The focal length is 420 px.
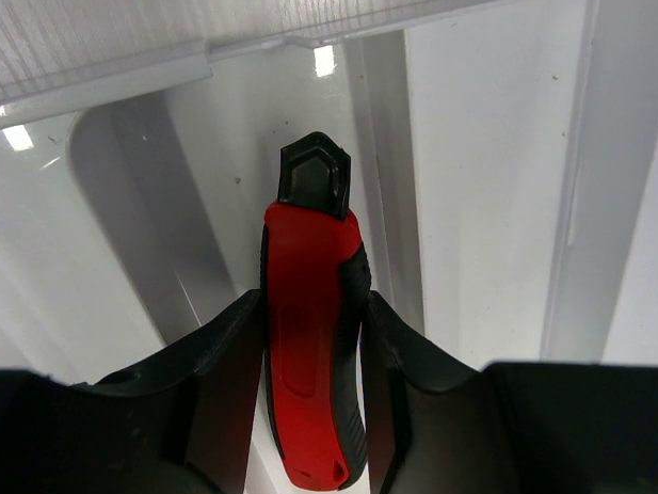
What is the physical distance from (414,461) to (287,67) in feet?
0.34

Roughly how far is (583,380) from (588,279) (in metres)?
0.19

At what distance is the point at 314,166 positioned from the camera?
4.28 inches

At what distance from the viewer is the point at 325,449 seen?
0.485 feet

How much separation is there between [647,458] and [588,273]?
19.0 centimetres

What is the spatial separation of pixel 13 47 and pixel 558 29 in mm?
157

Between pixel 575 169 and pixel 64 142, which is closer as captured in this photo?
pixel 64 142

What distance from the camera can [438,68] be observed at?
13.1 centimetres

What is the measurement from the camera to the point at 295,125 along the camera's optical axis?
0.13m

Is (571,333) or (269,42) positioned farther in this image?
(571,333)

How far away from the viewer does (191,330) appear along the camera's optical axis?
0.16 metres

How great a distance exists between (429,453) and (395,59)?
0.11 meters

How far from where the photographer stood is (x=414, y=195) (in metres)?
0.15

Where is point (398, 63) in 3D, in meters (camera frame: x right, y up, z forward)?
(0.021, 0.055, 0.126)

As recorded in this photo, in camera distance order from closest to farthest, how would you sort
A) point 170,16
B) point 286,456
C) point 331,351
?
point 170,16, point 331,351, point 286,456

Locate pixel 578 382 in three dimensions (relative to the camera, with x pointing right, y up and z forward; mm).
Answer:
(20, -11, 33)

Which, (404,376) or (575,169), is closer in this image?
(404,376)

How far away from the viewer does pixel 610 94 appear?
0.15 m

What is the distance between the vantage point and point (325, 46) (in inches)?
4.70

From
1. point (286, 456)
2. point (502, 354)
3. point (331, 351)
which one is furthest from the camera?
point (502, 354)

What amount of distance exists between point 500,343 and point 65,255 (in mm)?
189

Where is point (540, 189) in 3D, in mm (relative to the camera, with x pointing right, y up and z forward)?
(83, 23, 164)

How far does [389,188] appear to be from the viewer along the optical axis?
14.5 centimetres
